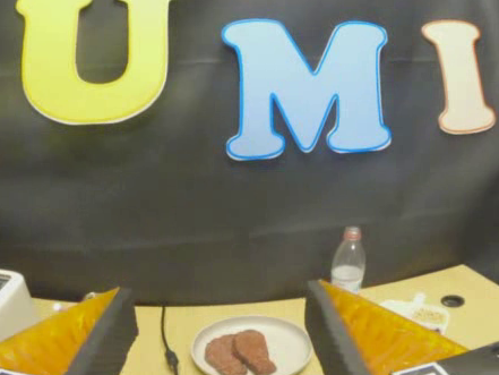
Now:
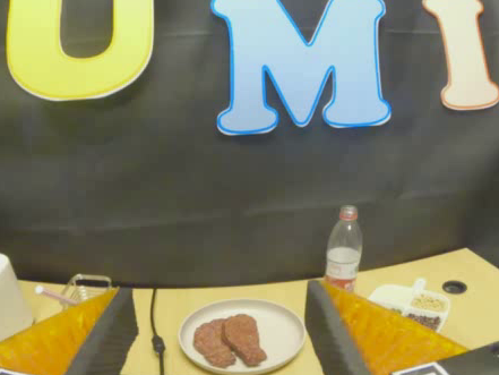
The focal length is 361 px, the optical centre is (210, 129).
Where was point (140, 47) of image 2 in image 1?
[155, 75]
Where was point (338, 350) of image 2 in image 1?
on the gripper
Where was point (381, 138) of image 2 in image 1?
[382, 162]
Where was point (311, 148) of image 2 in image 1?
[316, 173]
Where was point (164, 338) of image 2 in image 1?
[177, 352]
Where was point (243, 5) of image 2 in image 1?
[253, 34]
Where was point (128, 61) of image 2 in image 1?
[142, 89]
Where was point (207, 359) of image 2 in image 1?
[220, 372]
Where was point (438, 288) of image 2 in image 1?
[437, 302]
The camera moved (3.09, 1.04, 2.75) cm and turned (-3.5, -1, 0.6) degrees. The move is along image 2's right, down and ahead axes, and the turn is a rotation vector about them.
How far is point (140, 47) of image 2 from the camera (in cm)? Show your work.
Match in image 1: (155, 75)
Lens distortion: too large to triangulate
Depth ≈ 62.6 cm
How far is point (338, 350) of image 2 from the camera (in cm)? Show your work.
Match in image 1: it moves with the camera, so can't triangulate
Depth ≈ 8.9 cm
